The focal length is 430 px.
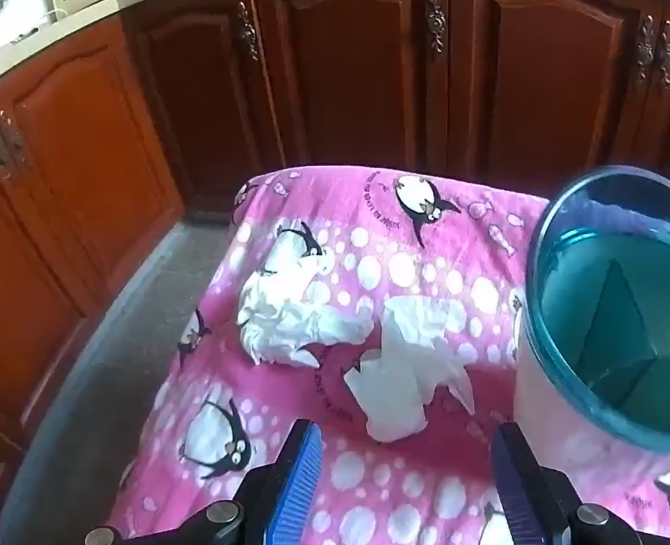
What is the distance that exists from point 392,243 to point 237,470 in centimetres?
18.4

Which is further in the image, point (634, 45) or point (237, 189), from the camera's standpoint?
point (237, 189)

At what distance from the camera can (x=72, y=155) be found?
0.856 m

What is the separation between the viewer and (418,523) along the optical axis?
0.631 feet

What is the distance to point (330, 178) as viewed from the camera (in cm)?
35.1

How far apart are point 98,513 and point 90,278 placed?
56.2 centimetres

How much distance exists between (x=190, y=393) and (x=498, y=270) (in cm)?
22.9

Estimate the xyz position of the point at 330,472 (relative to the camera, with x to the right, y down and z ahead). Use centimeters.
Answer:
(-0.5, 11.1, 22.2)

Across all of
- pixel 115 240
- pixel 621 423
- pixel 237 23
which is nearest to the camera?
pixel 621 423

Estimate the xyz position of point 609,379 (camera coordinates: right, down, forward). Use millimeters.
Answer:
(120, 45, 157)

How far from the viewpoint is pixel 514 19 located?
644 millimetres

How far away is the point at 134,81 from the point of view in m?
0.978

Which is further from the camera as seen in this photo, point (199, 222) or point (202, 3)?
point (199, 222)

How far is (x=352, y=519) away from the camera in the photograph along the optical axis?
0.657 feet

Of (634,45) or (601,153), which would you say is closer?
(634,45)

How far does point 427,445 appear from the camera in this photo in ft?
0.730

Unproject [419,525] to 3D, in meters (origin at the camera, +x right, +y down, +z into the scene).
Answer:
(0.041, 0.131, 0.192)

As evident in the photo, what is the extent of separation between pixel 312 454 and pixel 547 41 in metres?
0.823

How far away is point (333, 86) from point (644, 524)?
0.919 m

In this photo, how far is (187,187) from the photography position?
1232 millimetres

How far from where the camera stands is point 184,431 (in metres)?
0.252

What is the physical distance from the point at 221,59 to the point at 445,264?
33.69 inches

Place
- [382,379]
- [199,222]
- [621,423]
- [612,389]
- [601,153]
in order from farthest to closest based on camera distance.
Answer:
[199,222]
[601,153]
[382,379]
[612,389]
[621,423]
